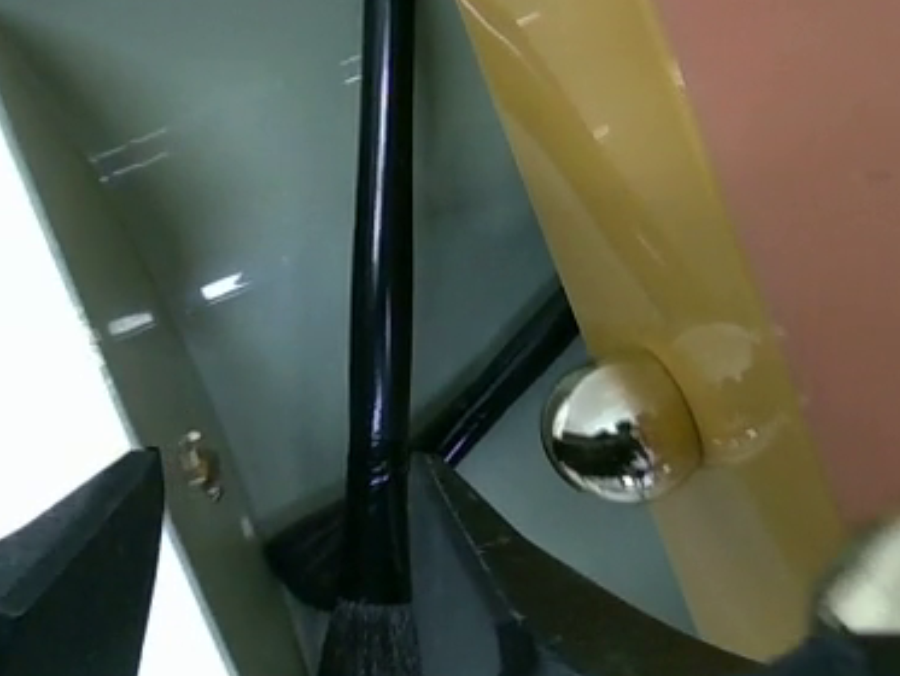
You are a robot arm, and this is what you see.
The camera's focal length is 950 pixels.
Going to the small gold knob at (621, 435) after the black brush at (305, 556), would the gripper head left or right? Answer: right
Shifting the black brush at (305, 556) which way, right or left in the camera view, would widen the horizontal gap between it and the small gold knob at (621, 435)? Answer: left
